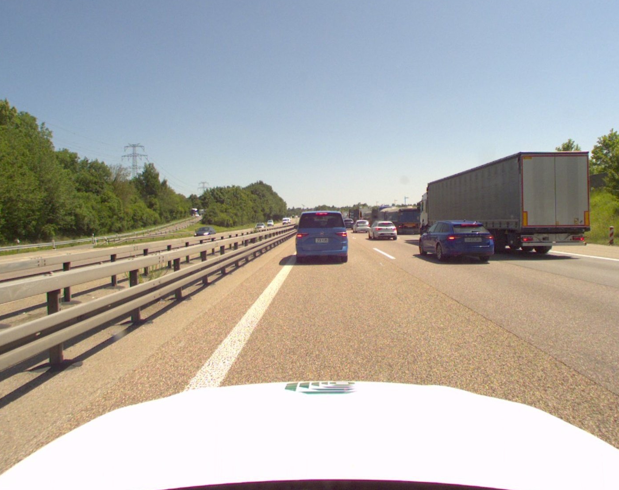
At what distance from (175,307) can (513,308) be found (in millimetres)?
5924

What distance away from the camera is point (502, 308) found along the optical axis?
24.0 ft

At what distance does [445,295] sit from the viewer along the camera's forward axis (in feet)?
28.5

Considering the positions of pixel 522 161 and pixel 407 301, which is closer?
pixel 407 301

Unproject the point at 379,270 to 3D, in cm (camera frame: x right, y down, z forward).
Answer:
(219, 74, 1325)

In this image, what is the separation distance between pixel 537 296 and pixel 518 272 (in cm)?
409

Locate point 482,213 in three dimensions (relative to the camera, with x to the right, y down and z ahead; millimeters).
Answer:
(8014, -1427, 19614)

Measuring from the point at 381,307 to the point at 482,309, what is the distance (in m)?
1.67

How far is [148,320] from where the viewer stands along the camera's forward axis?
6819 mm

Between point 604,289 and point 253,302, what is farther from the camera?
point 604,289

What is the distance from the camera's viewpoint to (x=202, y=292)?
9.70 metres

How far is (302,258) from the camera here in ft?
50.4

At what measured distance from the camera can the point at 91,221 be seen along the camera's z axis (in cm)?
6963

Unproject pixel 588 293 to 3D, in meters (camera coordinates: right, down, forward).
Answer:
(5.49, 0.94, 8.44)

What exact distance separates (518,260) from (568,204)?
2.79 metres

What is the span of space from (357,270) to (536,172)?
7.85 meters

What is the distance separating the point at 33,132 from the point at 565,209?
2605 inches

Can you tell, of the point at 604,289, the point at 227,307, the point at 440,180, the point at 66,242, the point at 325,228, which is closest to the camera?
the point at 227,307

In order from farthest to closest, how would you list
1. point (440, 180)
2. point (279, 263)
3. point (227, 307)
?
point (440, 180) > point (279, 263) > point (227, 307)

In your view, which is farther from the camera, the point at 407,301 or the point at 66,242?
the point at 66,242

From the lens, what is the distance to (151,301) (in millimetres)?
6450

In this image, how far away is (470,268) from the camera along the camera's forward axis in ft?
43.2

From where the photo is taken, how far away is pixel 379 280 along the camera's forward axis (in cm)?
1101
